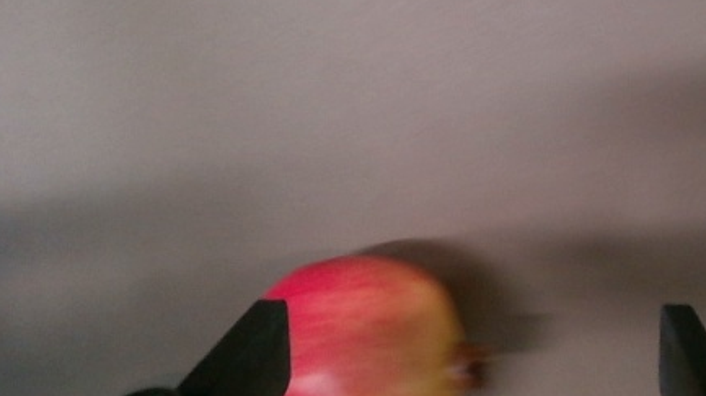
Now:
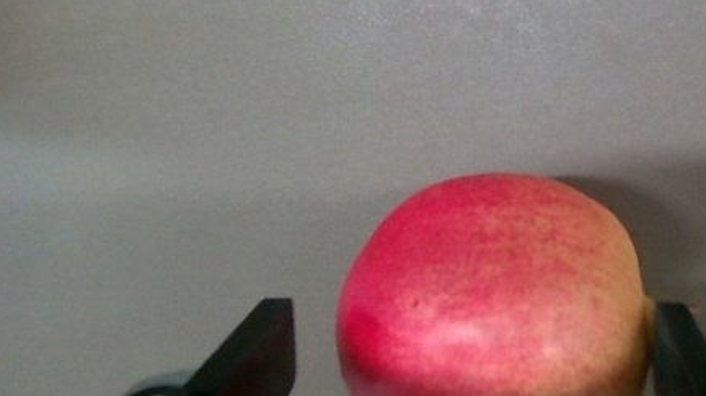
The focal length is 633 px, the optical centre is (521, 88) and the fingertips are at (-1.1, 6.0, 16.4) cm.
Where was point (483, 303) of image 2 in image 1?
[308, 367]
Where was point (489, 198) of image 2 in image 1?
[321, 284]
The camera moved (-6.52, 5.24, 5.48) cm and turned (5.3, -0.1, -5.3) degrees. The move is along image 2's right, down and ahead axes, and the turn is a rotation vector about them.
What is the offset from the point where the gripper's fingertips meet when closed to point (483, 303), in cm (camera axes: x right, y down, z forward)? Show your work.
In image 1: (308, 367)
Lens distortion: small
With the camera's turn undone = (308, 367) rotated by (-5.3, 0.1, 5.3) degrees = (271, 418)
Disparity in x = 271 - 483 = -212 px
Pixels from centre = 271 - 521 = -250 px
Depth = (focal length × move right - pixels from centre × move ahead) / disparity = (633 × (-6.52) - (-250) × 5.48) / (-212) = (-4127.16 - (-1370)) / (-212) = -2757.16 / (-212) = 13.0 cm
Right of the camera = (x - centre x) × depth / focal length = (483 - 521) × 13.0 / 633 = -0.8 cm
Down from the camera = (y - centre y) × depth / focal length = (303 - 88) × 13.0 / 633 = 4.4 cm
From the fingertips = (right, down, depth) - fingertips = (-0.8, 4.4, 13.0) - (-1.1, 6.0, 16.4) = (0.3, -1.6, -3.4) cm
Between the fingers? no
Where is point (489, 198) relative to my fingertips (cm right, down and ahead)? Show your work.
In image 1: (321, 284)
Lens distortion: small
With the camera's turn undone = (321, 284) rotated by (-5.3, 0.1, 5.3) degrees = (295, 330)
Disparity in x = 295 - 489 = -194 px
Pixels from centre = 295 - 521 = -226 px
Depth = (focal length × move right - pixels from centre × move ahead) / disparity = (633 × (-6.52) - (-226) × 5.48) / (-194) = (-4127.16 - (-1238.48)) / (-194) = -2888.68 / (-194) = 14.9 cm
Right of the camera = (x - centre x) × depth / focal length = (489 - 521) × 14.9 / 633 = -0.8 cm
Down from the camera = (y - centre y) × depth / focal length = (198 - 88) × 14.9 / 633 = 2.6 cm
From the fingertips = (right, down, depth) - fingertips = (-0.8, 2.6, 14.9) - (-1.1, 6.0, 16.4) = (0.3, -3.4, -1.5) cm
Between the fingers? no
